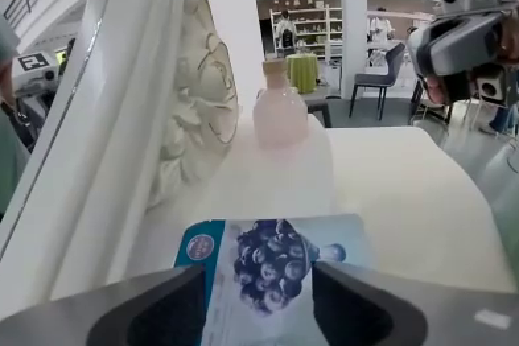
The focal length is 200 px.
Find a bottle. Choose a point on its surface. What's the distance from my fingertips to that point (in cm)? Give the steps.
Where the fingertips would meet: at (270, 258), depth: about 11.0 cm
Bottle: at (281, 124), depth: about 25.5 cm
Ahead = object depth - fingertip depth = 25.5 - 11.0 = 14.5 cm
Right of the fingertips: about 2.5 cm
Down from the fingertips: about -10.8 cm
Distance = sqrt(ahead^2 + right^2 + down^2) = sqrt(14.5^2 + 2.5^2 + (-10.8)^2) = 18.3 cm
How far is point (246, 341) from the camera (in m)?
0.101
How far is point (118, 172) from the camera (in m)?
0.084
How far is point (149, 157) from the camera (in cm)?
10.8
